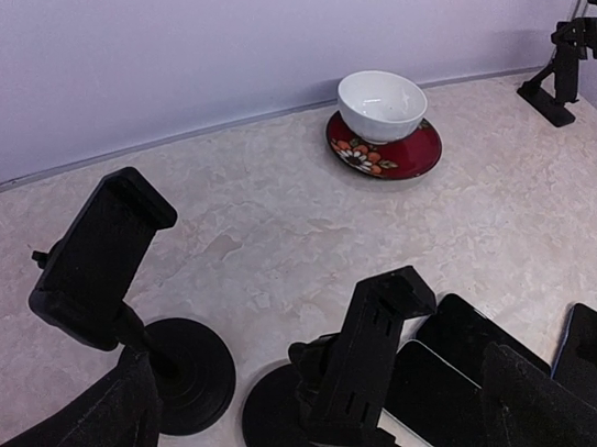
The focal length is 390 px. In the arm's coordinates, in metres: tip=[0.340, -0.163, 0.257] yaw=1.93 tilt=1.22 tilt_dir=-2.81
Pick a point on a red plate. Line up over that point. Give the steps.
Red plate: at (405, 158)
Where the gripper would land: (314, 398)
Gap right in the image ≈ 0.136 m
Gap up in the image ≈ 0.345 m
Image right, in the arm's axes = (cos(yaw), sin(yaw)) = (cos(1.93), sin(1.93)) = (-0.352, 0.936)
Image up, in the arm's axes = (-sin(yaw), cos(yaw)) = (-0.936, -0.352)
Move = gap right × image right + gap up × image up = 0.136 × (-0.352, 0.936) + 0.345 × (-0.936, -0.352) = (-0.371, 0.006) m
New position = tip + move = (0.340, -0.163) + (-0.371, 0.006) = (-0.031, -0.157) m
Length of the move = √((-0.371)² + 0.006²) = 0.371 m
Already lined up (within 0.02 m)? 0.371 ≥ 0.02, so no
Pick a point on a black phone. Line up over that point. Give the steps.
Black phone: at (583, 361)
Where the gripper would land: (314, 398)
Gap right in the image ≈ 0.297 m
Gap up in the image ≈ 0.048 m
Image right, in the arm's axes = (cos(yaw), sin(yaw)) = (cos(1.93), sin(1.93)) = (-0.352, 0.936)
Image up, in the arm's axes = (-sin(yaw), cos(yaw)) = (-0.936, -0.352)
Move = gap right × image right + gap up × image up = 0.297 × (-0.352, 0.936) + 0.048 × (-0.936, -0.352) = (-0.149, 0.261) m
New position = tip + move = (0.340, -0.163) + (-0.149, 0.261) = (0.191, 0.098) m
Length of the move = √((-0.149)² + 0.261²) = 0.301 m
Already lined up (within 0.02 m)? 0.301 ≥ 0.02, so no
